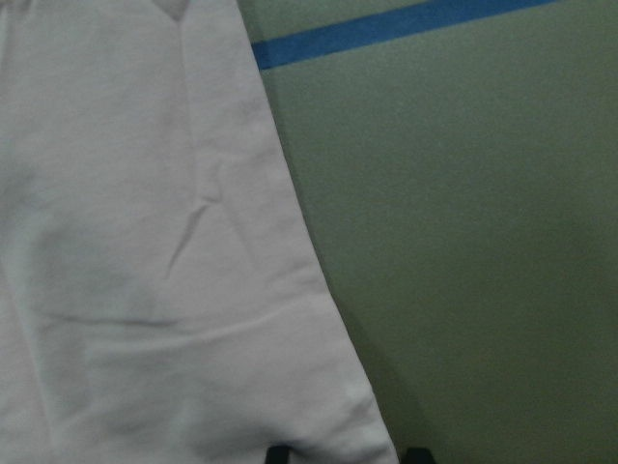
**Question:** Could you check if point x=103, y=14 is closer to the camera than 7 cm?
**Answer:** No

**Question:** What distance separates point x=176, y=16 from the camera?
**Answer:** 15.6 cm

**Question:** depth of point x=504, y=215
**Answer:** 15.4 cm

